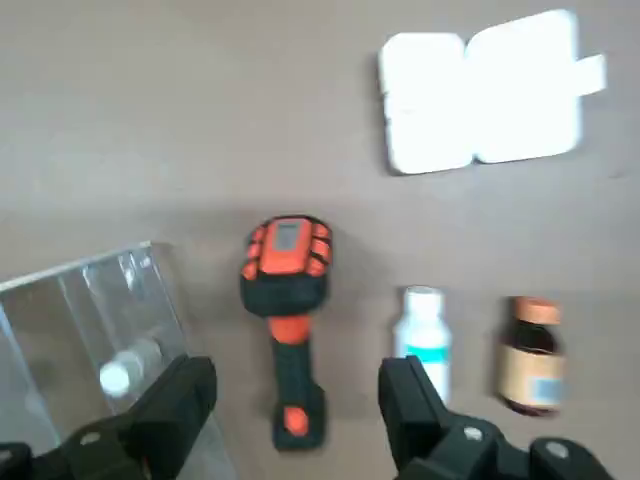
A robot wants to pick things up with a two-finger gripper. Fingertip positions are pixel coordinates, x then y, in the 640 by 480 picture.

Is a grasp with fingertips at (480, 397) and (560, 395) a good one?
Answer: Yes

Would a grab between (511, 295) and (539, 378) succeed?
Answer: No

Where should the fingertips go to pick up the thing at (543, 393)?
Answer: [[489, 345], [562, 354]]

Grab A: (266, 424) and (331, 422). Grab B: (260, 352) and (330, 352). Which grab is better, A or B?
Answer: B

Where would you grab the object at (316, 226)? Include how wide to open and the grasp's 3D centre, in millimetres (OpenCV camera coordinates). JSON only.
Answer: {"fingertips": [[263, 336], [325, 338]], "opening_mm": 51, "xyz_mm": [-24, 77, 317]}

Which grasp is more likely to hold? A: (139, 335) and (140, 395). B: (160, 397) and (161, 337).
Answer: A

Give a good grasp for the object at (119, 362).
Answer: [[114, 344], [152, 385]]

